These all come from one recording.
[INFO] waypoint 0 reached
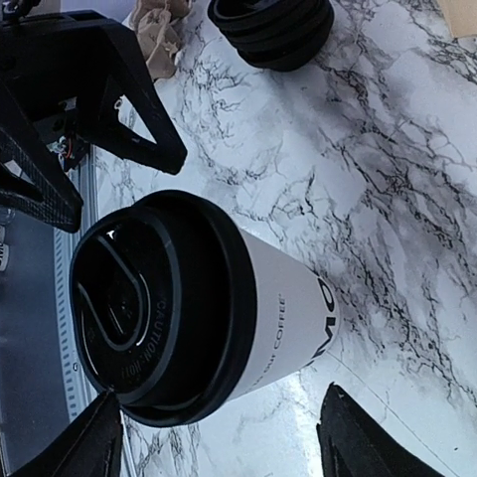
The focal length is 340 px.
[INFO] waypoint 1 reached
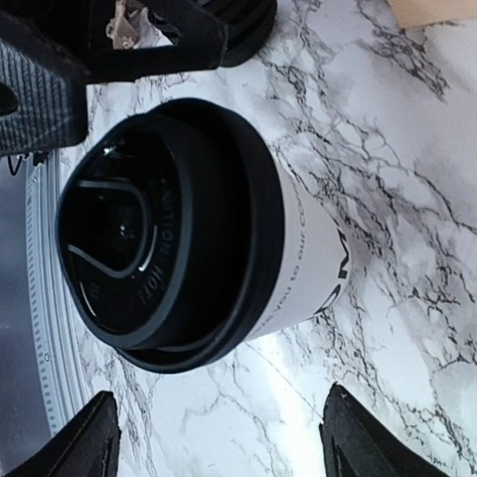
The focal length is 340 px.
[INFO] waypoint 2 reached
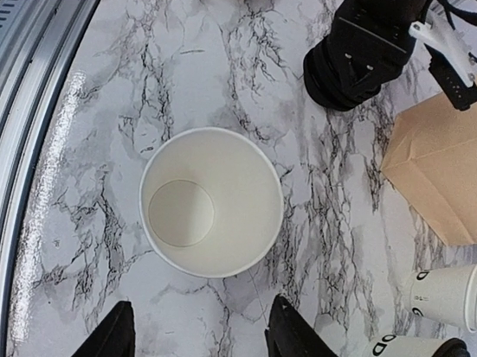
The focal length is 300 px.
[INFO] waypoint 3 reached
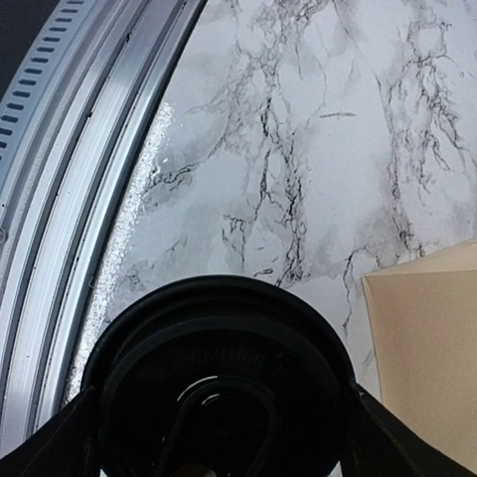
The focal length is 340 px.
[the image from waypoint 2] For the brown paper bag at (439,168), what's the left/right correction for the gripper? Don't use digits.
Eleven inches to the right
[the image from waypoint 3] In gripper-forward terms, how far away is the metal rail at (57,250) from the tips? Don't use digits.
Five inches
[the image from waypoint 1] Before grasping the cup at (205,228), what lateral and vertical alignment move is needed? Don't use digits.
Zero inches to the left, two inches up
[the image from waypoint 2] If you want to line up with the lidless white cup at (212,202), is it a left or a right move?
Right
